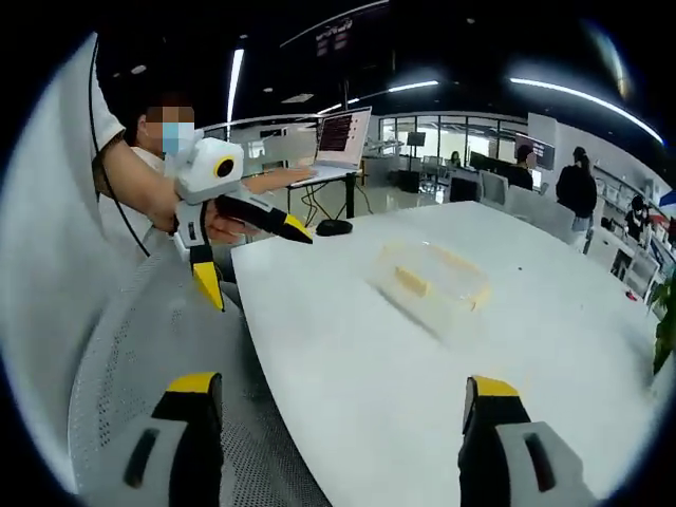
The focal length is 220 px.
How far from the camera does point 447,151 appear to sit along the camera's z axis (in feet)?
14.950

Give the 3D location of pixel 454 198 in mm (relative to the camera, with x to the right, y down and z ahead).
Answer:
(2282, -1405, 3816)

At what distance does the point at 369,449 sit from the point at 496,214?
105.5 centimetres

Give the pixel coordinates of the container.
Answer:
(433,278)

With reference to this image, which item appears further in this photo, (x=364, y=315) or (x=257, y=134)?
(x=257, y=134)

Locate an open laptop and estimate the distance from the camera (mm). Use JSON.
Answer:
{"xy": [343, 137], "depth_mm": 749}

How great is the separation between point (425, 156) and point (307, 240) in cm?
589.1

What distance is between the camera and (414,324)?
311 mm

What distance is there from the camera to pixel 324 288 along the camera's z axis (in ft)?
1.305

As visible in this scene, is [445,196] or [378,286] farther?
[445,196]

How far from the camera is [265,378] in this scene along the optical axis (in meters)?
0.248

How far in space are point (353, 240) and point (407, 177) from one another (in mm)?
4876

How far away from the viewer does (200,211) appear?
21.1cm

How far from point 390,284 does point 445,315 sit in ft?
0.386

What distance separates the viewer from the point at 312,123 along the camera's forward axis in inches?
183.74

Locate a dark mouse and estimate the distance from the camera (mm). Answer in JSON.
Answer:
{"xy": [336, 226], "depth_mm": 604}

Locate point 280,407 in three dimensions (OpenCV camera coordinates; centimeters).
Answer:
(-6.5, 15.3, 20.7)

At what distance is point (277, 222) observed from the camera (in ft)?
0.891

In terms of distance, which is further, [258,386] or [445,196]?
[445,196]

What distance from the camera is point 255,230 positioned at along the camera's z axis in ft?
0.954
